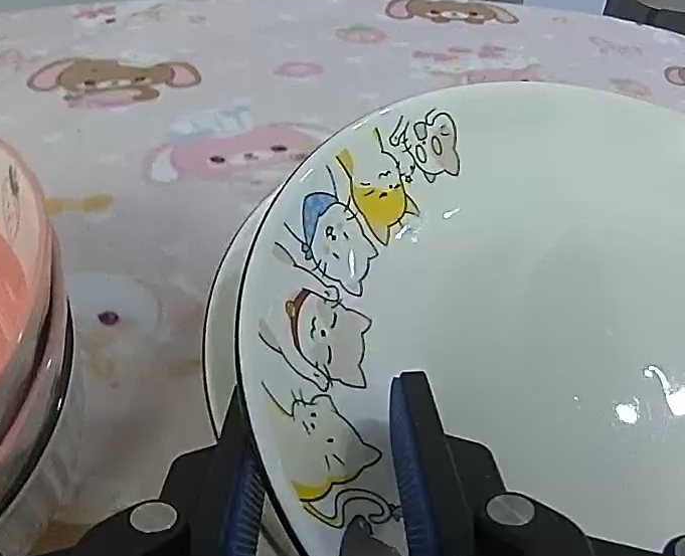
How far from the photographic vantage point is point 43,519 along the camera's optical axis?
0.400 feet

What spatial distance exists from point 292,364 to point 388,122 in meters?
0.083

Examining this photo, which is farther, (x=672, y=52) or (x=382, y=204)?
(x=672, y=52)

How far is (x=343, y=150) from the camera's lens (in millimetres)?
167

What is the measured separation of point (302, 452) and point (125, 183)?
0.185 metres

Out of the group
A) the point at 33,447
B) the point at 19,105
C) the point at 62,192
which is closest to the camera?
the point at 33,447

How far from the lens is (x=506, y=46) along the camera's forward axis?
1.259ft

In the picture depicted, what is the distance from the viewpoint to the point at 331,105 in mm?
316

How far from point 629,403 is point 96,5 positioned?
1.390 ft

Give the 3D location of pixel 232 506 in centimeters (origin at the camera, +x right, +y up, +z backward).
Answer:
(-1.6, -3.3, -8.5)

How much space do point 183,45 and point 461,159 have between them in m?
0.234

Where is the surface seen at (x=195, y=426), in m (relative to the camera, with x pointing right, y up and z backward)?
(-0.045, -0.047, -0.185)

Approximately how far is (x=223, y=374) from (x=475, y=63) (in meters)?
0.290

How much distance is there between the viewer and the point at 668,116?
198 millimetres

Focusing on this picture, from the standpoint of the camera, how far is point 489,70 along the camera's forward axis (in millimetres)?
356

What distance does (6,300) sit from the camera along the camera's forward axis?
14.9cm

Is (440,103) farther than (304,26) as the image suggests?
No

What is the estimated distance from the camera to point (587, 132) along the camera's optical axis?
0.661ft

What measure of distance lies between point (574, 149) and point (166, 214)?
0.535 ft

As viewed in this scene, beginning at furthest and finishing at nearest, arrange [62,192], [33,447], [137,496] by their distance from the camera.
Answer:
[62,192] → [137,496] → [33,447]

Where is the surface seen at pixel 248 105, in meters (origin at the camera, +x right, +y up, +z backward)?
(-0.049, 0.090, -0.310)

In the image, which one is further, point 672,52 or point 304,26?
point 672,52

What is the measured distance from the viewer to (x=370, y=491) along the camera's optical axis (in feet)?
0.412
